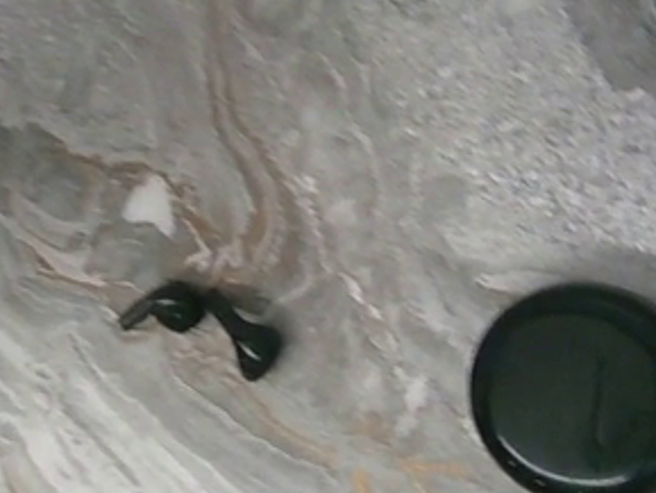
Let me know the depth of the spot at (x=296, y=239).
25.8 cm
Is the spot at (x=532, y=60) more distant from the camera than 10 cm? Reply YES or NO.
YES
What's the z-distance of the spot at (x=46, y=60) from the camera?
31.2 cm
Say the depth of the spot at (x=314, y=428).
24.9 cm
